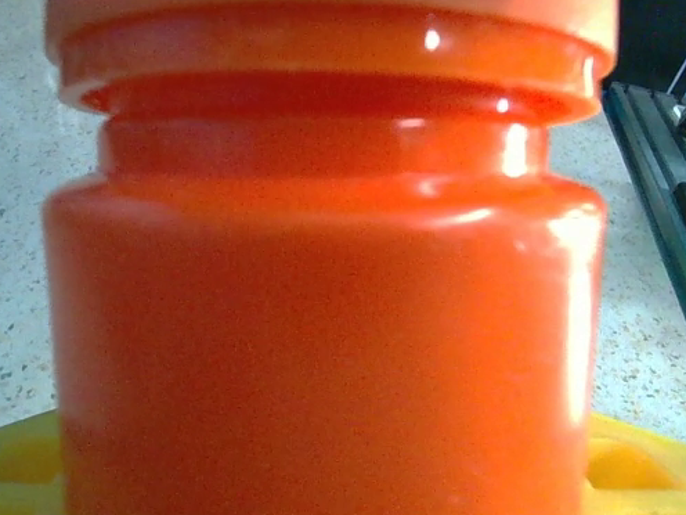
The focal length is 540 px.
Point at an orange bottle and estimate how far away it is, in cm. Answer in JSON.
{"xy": [324, 262], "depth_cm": 4.3}
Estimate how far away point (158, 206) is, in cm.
4.6
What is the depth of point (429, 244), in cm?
4.4
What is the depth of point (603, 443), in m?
0.068
